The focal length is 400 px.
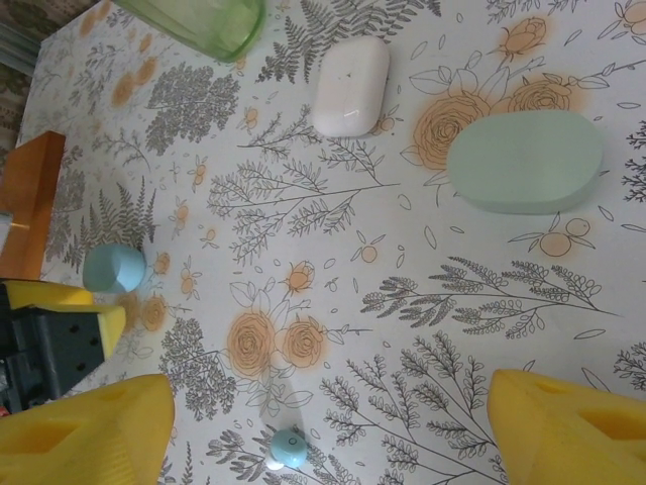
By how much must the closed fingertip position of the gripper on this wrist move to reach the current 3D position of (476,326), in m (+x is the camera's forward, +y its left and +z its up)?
(0.087, -0.068, -0.003)

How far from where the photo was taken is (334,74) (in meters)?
0.23

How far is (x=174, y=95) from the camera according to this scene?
1.181 ft

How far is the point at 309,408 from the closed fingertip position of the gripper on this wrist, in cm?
13.8

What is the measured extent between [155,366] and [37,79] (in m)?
0.52

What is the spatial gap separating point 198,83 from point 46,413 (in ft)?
1.07

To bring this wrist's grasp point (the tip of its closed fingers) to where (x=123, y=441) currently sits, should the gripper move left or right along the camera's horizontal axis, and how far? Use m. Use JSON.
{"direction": "left", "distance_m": 0.039}

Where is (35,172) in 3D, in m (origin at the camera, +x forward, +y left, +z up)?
(0.465, 0.346, 0.083)

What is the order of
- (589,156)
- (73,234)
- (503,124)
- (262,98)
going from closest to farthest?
(589,156) < (503,124) < (262,98) < (73,234)

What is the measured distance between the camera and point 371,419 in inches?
7.78

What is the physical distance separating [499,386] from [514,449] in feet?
0.04

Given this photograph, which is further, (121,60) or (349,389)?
(121,60)

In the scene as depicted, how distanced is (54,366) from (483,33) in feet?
1.05

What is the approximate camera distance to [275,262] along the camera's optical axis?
25.4 centimetres

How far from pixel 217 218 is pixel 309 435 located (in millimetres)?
162

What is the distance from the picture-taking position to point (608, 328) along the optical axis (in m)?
0.15

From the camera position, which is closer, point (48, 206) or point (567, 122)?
point (567, 122)

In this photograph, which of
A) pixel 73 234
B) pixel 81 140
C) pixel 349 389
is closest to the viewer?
pixel 349 389

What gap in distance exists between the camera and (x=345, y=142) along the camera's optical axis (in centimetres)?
24.3

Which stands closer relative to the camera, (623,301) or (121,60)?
(623,301)

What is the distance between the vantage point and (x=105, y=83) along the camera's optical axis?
1.464 feet

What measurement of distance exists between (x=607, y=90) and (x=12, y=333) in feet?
1.12

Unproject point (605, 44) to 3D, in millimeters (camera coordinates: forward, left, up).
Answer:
(175, -125, 88)

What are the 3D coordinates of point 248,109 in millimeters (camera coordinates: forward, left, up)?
(298, 58, 100)

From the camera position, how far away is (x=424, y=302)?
0.20 metres

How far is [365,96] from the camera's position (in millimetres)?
219

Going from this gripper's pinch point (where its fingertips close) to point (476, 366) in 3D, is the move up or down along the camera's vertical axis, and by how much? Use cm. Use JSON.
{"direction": "down", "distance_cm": 2.0}
